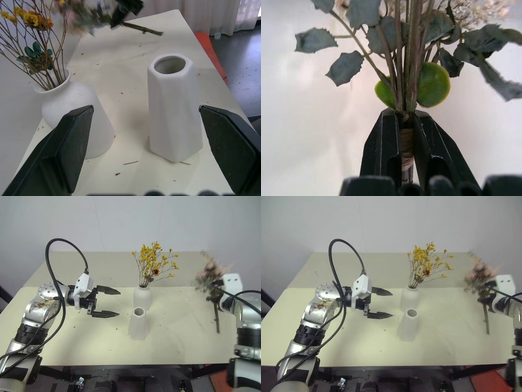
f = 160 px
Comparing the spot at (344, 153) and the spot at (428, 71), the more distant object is the spot at (344, 153).
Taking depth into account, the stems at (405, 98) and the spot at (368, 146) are 3.4 centimetres apart.
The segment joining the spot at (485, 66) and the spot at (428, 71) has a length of 3.5 centimetres.
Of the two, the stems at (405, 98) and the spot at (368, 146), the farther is the stems at (405, 98).
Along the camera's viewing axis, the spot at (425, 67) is 8.7 centimetres out.
